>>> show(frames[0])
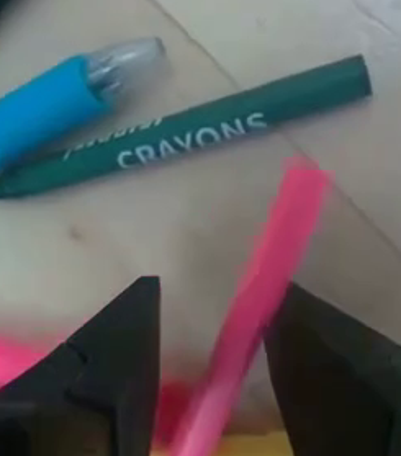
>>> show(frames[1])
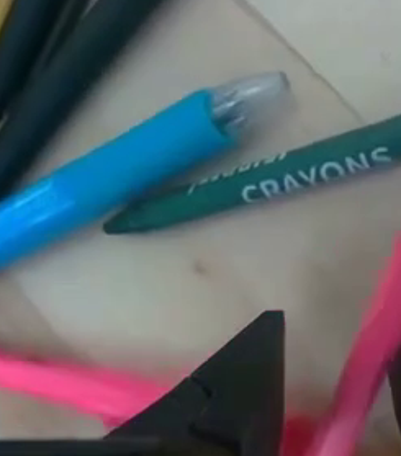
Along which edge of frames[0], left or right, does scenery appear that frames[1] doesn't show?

right

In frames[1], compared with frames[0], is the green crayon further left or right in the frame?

right

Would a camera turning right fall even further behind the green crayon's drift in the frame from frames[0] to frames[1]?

no

